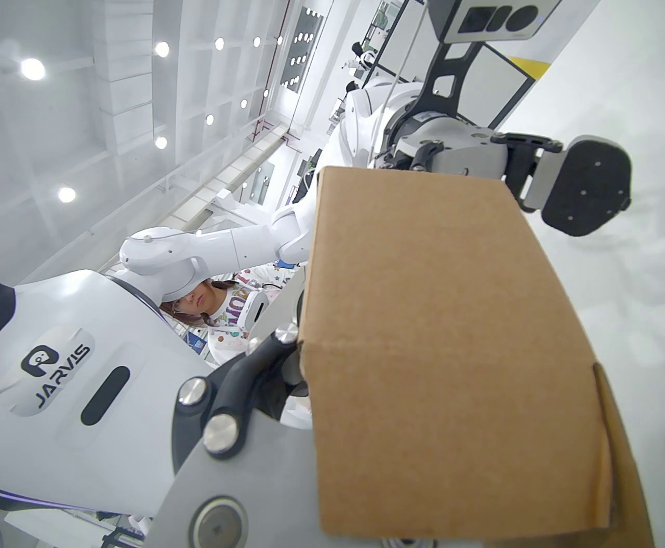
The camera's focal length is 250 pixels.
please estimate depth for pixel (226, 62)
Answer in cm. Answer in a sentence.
Pixel (226, 62) is at a depth of 505.1 cm.
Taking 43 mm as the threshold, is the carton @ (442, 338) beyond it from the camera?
yep
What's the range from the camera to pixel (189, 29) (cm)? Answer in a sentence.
From where the picture was taken, pixel (189, 29) is about 386.2 cm away.
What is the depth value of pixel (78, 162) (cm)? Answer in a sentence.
The z-distance from the camera to pixel (78, 162) is 355.8 cm.
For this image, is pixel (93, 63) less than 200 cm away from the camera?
nope
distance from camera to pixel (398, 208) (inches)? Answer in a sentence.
In camera coordinates, pixel (398, 208) has a depth of 3.7 in.
